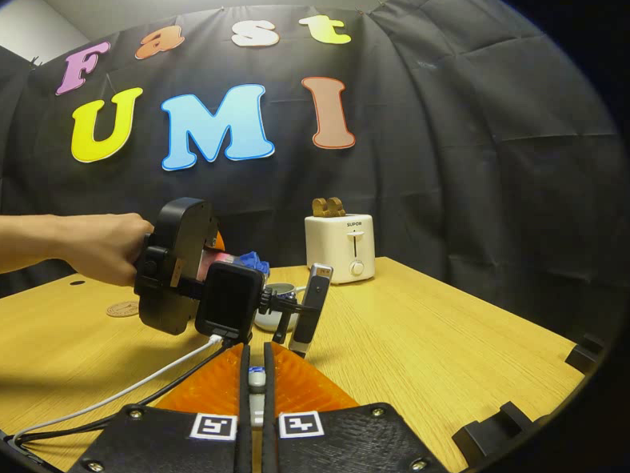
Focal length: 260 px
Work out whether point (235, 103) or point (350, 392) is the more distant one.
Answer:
Comparing point (235, 103) with point (350, 392), the object at greater depth is point (235, 103).
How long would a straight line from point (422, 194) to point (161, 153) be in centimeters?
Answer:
Going straight from point (422, 194) to point (161, 153) covers 83.5 cm.
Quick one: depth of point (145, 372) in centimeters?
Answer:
Along the camera's viewing axis, point (145, 372) is 21.1 cm out.
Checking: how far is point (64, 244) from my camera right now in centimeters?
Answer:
Point (64, 244) sits 13.1 cm from the camera.
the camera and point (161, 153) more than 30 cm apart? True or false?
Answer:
True
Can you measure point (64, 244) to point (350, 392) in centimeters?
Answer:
Point (64, 244) and point (350, 392) are 30.3 cm apart.
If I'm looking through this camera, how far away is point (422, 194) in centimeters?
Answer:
From the viewpoint of this photo, point (422, 194) is 76.8 cm away.
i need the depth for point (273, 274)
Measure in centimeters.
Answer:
Relative to the camera, point (273, 274) sits at a depth of 68.7 cm.
